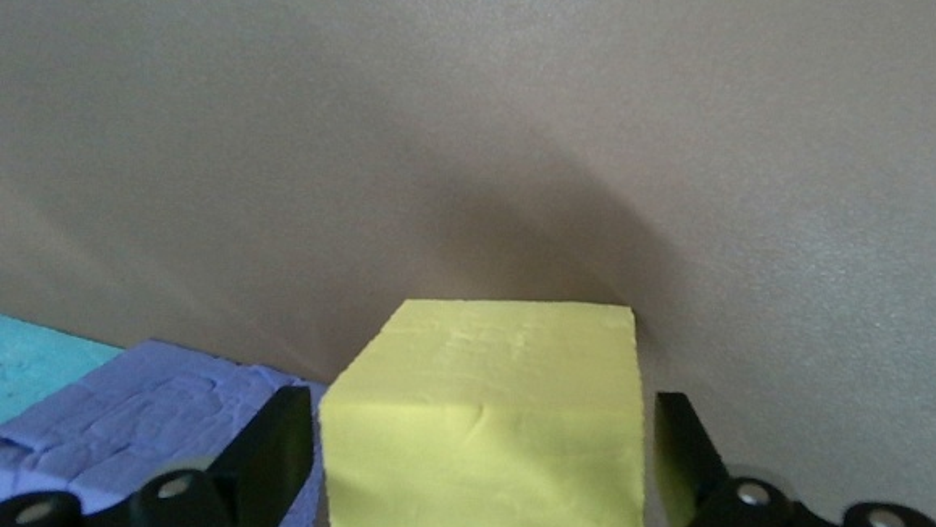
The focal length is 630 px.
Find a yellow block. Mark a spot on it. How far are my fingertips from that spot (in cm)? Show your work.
Where the fingertips would meet: at (483, 428), depth: about 16.4 cm
Yellow block: at (482, 425), depth: about 11.5 cm
Forward = object depth - fingertip depth = 11.5 - 16.4 = -4.9 cm
Right of the fingertips: about 0.3 cm
Down from the fingertips: about -1.9 cm
Total distance = sqrt(forward^2 + right^2 + down^2) = sqrt((-4.9)^2 + 0.3^2 + (-1.9)^2) = 5.3 cm
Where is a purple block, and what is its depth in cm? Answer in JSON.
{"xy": [159, 409], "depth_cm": 15.6}
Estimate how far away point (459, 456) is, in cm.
11.6
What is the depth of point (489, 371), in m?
0.13
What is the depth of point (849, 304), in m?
0.16
